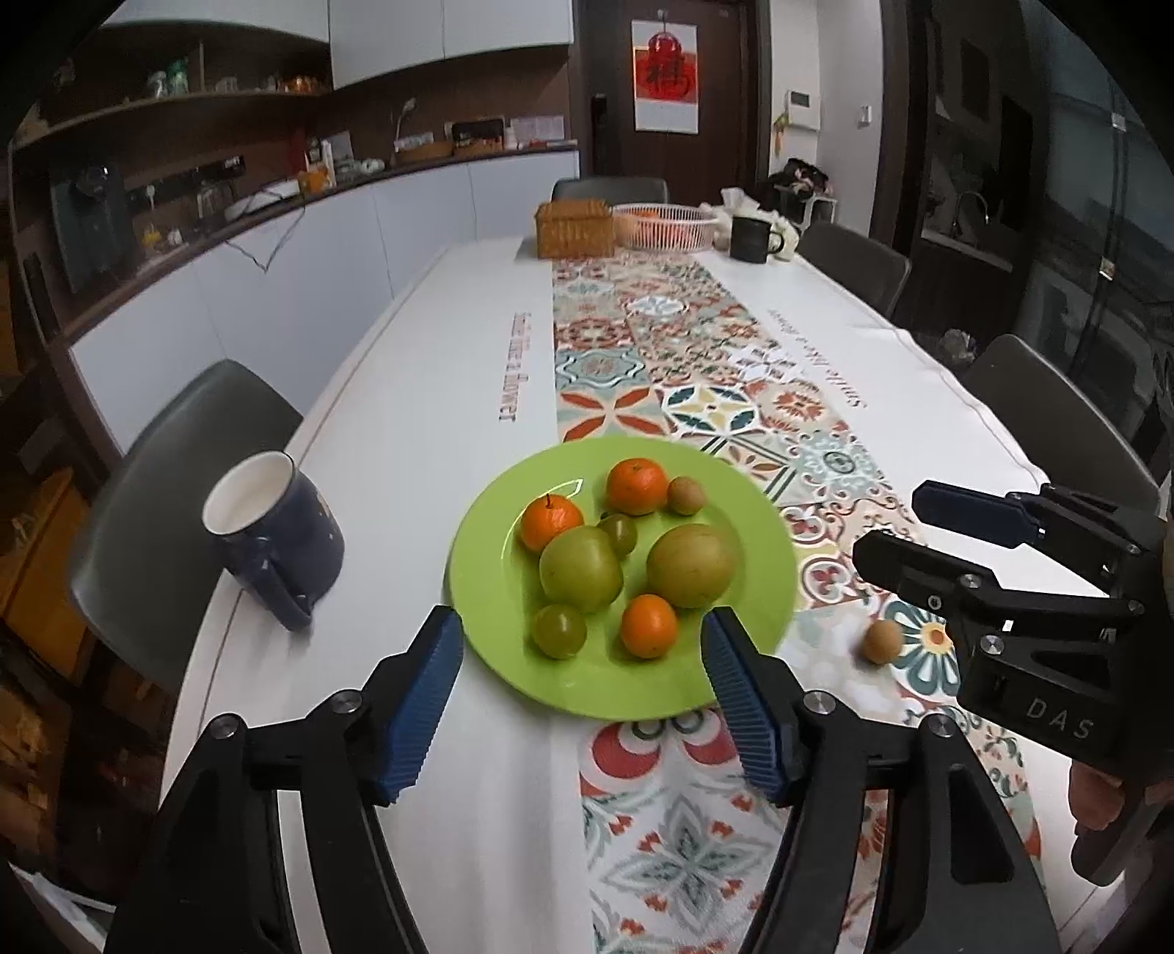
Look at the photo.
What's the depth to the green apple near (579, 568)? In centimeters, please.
Approximately 23.7 cm
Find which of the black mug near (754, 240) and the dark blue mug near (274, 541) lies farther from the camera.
The black mug
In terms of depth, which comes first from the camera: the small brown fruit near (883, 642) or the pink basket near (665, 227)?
The small brown fruit
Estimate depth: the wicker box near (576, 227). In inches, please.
Approximately 30.8 in
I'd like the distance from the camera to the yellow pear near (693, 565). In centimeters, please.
Approximately 23.4 cm
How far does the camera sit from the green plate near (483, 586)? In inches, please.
Approximately 10.4 in
